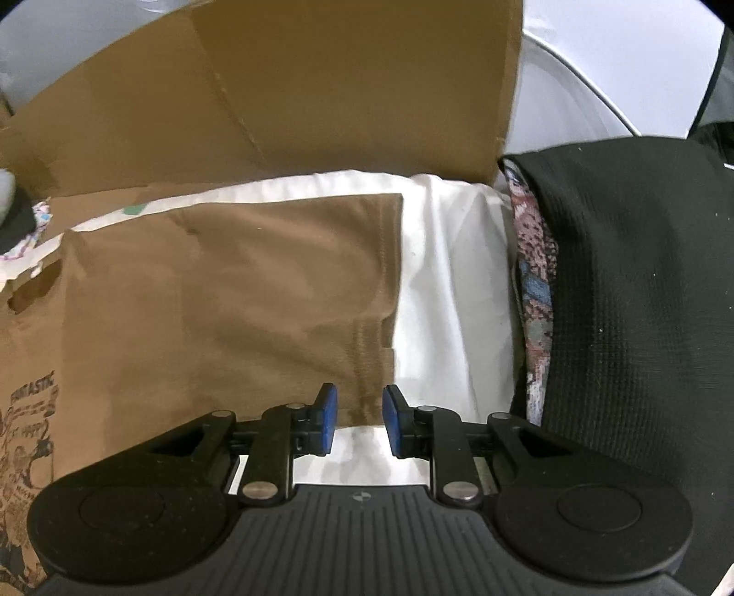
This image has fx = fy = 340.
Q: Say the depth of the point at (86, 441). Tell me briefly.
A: About 19.2 cm.
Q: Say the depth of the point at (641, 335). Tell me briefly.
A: About 10.5 cm.
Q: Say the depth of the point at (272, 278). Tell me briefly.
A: About 24.8 cm.
